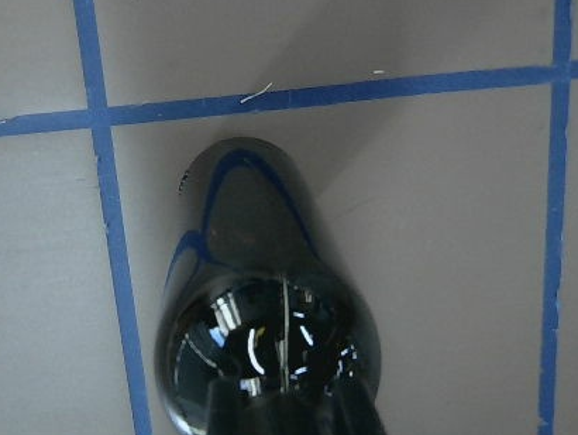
The range from the camera to the spot at pixel x=385, y=120 is 13.6 inches.
The spot at pixel x=134, y=181 and the spot at pixel x=506, y=215 sit about 8.0 inches from each other.
Measured from the camera, the farther of the spot at pixel x=134, y=181 and the spot at pixel x=496, y=428 is the spot at pixel x=496, y=428.
Checking the spot at pixel x=313, y=377 against the spot at pixel x=475, y=269, the farther from the camera turns out to be the spot at pixel x=475, y=269.
Judging by eye, the spot at pixel x=506, y=215 is 14.5 inches from the camera.
From where the picture was taken, the spot at pixel x=27, y=198 is about 13.2 inches away.
